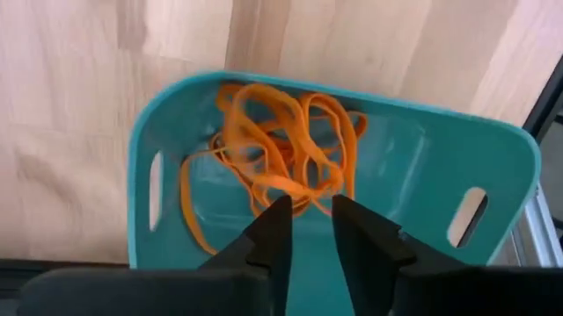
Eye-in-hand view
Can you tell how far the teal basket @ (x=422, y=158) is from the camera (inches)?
around 6.6 inches
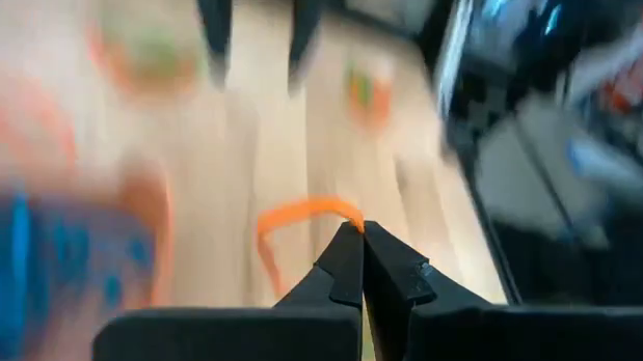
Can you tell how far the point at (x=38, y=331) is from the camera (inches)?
around 6.3 inches
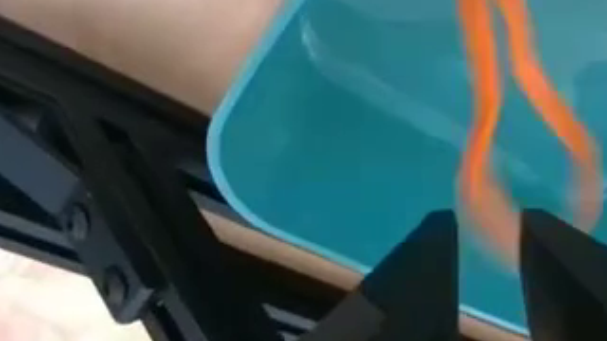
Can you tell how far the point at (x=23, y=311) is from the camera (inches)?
around 11.7 inches
